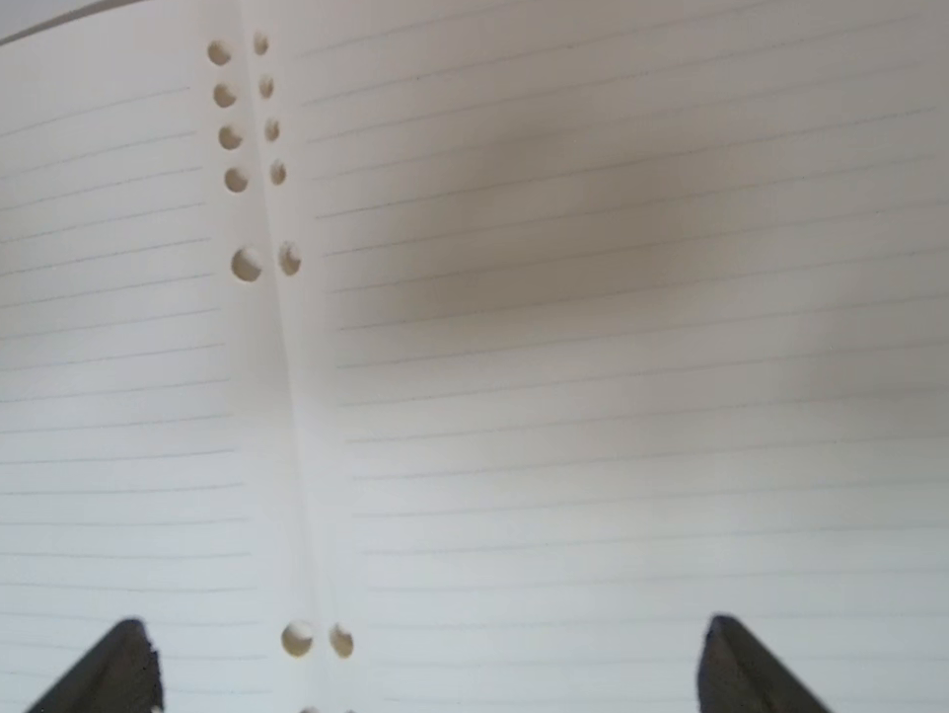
If someone who confuses left with right were asked to point at the object on the left here, which would they point at, the notebook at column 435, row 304 or the lined page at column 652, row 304?
the lined page

Which would a vertical shutter slit moving right-to-left across the frame expose first, the lined page or the notebook?
the lined page

